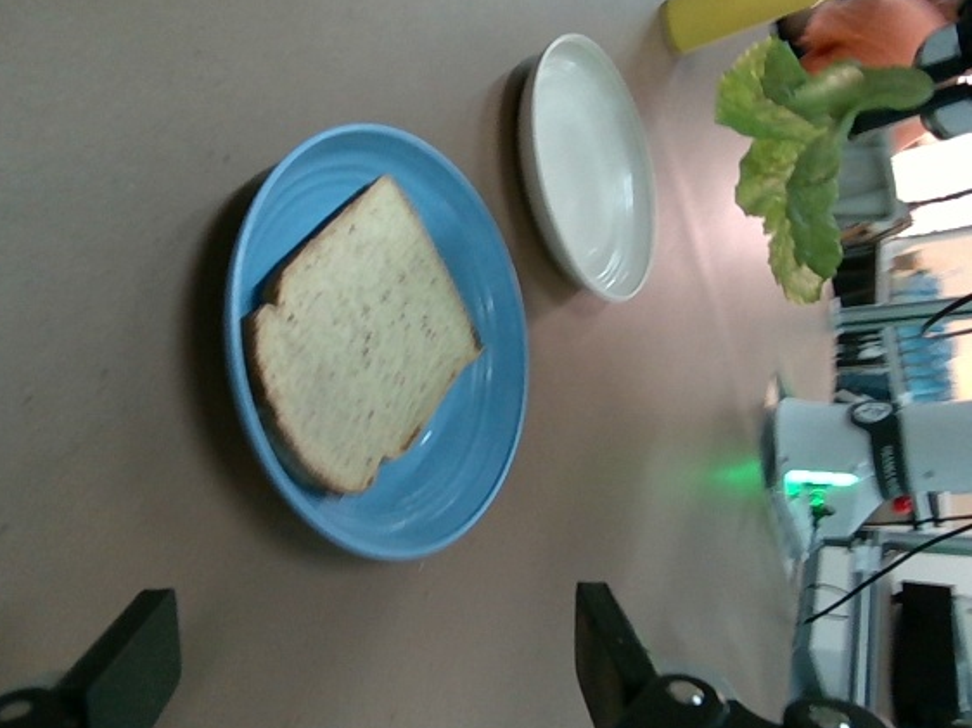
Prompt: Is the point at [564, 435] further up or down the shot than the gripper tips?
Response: Up.

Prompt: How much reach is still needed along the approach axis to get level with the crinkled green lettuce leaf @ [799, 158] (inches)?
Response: 12.0 inches.

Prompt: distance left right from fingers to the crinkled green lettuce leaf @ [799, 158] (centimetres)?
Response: Right by 26.5 centimetres.

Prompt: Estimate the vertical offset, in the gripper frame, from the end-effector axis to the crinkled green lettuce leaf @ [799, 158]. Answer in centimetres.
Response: Up by 16.4 centimetres.

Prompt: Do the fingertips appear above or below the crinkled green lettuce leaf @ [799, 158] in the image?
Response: Below.

